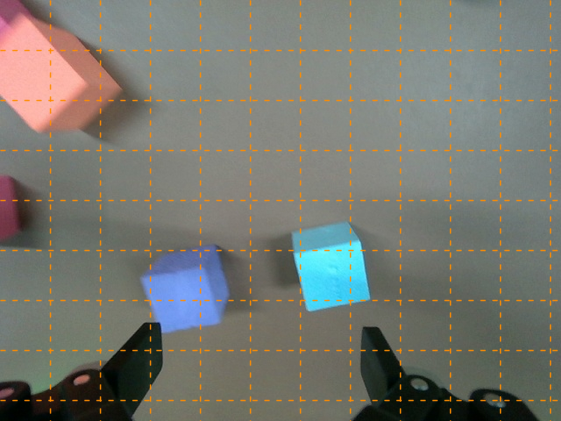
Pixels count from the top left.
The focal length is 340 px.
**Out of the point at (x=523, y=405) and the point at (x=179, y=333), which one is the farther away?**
the point at (x=179, y=333)

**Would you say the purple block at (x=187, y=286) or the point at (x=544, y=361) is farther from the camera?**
the point at (x=544, y=361)

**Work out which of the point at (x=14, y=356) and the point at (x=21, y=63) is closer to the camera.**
the point at (x=21, y=63)

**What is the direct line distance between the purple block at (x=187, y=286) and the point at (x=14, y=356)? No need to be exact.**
264mm

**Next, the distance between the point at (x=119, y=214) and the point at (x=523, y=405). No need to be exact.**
353mm

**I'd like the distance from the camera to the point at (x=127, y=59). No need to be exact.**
311mm

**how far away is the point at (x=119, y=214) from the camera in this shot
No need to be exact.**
351mm

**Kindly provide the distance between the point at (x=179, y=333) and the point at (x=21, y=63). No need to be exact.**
295mm

